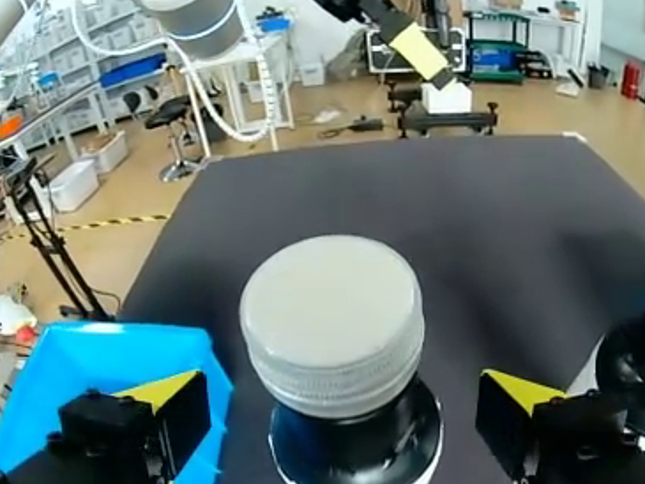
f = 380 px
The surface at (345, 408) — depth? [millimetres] 73 mm.
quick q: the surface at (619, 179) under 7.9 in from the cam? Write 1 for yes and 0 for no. 0
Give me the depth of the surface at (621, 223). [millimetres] It's roughly 361 mm from the lens.
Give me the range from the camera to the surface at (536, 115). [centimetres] About 252.3 cm from the camera.
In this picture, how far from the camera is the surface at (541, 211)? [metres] I'd estimate 0.402 m.
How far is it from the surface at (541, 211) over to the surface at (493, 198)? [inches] Approximately 2.5 in.
